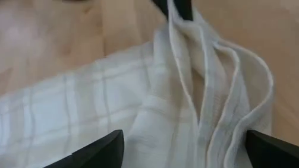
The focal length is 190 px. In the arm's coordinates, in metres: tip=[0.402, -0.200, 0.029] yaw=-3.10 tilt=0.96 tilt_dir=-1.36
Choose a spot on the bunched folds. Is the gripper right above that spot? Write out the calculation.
Bunched folds: at (214, 118)
Spot straight below the gripper: (190, 153)
Offset right in the picture ~ 0.019 m
Offset up in the picture ~ 0.018 m
Picture right, in the arm's axes = (cos(yaw), sin(yaw)) = (cos(-3.10), sin(-3.10)) = (-0.999, -0.042)
Picture up, in the arm's axes = (-sin(yaw), cos(yaw)) = (0.042, -0.999)
Move = offset right * picture right + offset up * picture up = 0.019 * (-0.999, -0.042) + 0.018 * (0.042, -0.999) = (-0.018, -0.019) m
New position = tip + move = (0.402, -0.200) + (-0.018, -0.019) = (0.384, -0.219) m
Distance to move = sqrt((-0.018)**2 + (-0.019)**2) = 0.026 m
Lined up (within 0.02 m)? 0.026 >= 0.02, so no
